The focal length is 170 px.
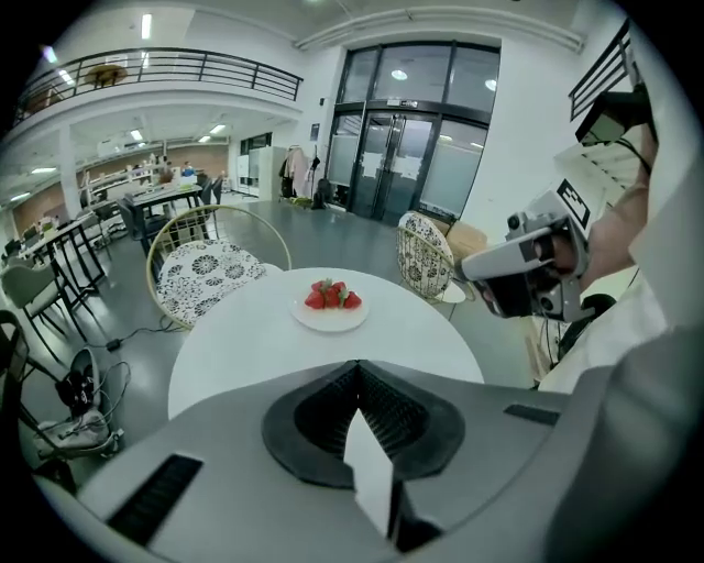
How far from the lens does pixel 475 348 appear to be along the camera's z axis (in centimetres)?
125.9

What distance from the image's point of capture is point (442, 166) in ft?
8.575

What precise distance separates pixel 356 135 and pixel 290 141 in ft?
6.190

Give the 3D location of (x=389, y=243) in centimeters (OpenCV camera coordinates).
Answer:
(62.6, -63.8, 285.3)

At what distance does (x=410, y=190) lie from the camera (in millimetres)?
3126

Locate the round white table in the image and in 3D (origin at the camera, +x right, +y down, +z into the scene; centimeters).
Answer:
(242, 341), at (-16.7, 9.2, 21.4)

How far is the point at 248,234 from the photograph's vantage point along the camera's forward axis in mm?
2246

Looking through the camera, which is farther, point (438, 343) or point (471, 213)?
point (471, 213)

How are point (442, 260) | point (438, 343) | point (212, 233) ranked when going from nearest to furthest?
point (438, 343)
point (442, 260)
point (212, 233)

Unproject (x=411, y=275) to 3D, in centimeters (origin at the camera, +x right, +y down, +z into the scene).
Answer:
(28.7, -2.2, 80.2)

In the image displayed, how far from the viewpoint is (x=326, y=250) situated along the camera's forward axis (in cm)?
225.2

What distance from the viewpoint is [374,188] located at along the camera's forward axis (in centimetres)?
350.2

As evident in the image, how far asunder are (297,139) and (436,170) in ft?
11.514

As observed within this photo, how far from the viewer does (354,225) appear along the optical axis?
3288mm

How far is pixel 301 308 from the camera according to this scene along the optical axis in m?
0.288

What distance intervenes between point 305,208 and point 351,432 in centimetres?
430.3

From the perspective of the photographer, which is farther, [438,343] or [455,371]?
[438,343]

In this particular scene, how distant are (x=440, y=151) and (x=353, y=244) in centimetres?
253.4
